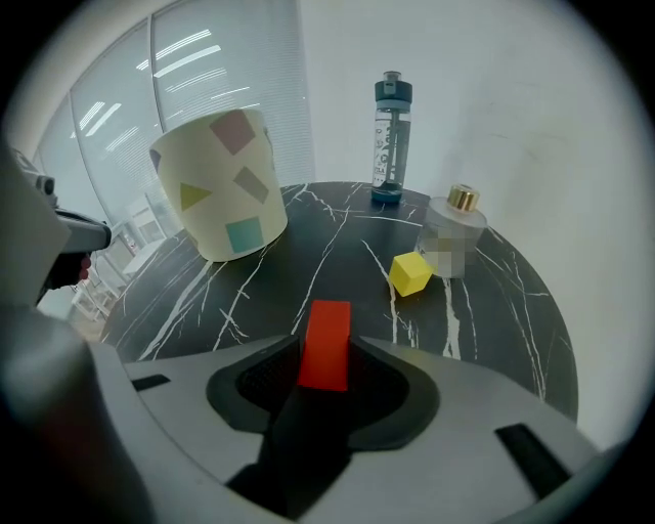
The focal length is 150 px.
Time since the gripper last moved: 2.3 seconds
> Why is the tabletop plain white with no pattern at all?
It's black with white veins.
> What's the range from the camera to the gold cap at column 463, row 199 (centimetres)? Reply in plain English.
Depth: 11.8cm.
> I want to know how far the red block at column 325, row 344 is from the camera. In centimetres, please. Reply in plain English.
Approximately 10.0cm.
> How far away from the viewer does the yellow block at column 411, row 273 sit (centimetres)? Reply in plain English.
That's 13.2cm.
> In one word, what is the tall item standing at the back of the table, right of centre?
Bottle
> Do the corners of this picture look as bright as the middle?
No, the corners are black.
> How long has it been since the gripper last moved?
It has been 2.3 seconds since the gripper last moved.
